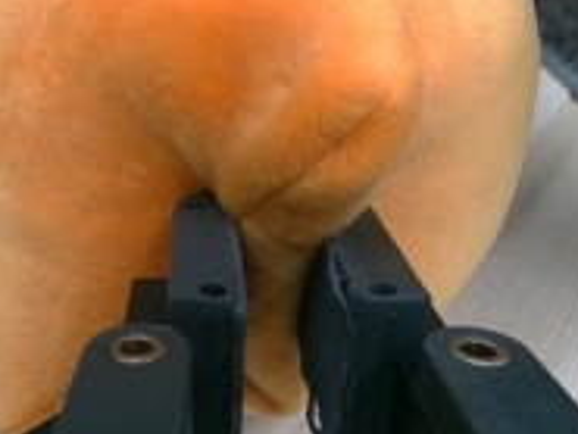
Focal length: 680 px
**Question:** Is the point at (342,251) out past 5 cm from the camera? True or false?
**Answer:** True

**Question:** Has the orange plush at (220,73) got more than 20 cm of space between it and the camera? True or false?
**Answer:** False

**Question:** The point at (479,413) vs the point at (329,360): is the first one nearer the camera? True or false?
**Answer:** True

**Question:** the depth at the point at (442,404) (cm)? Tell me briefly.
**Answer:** The point at (442,404) appears at a camera distance of 6.9 cm.

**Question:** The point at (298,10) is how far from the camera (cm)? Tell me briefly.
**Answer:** The distance from the camera to the point at (298,10) is 8.6 cm.

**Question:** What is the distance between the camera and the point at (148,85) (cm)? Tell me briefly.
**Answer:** From the viewpoint of this photo, the point at (148,85) is 9.1 cm away.

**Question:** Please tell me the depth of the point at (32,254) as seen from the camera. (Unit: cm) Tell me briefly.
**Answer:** In camera coordinates, the point at (32,254) has a depth of 10.6 cm.

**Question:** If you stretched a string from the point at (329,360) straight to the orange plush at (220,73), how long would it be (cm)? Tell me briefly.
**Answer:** The 3D distance between the point at (329,360) and the orange plush at (220,73) comes to 4.0 cm.

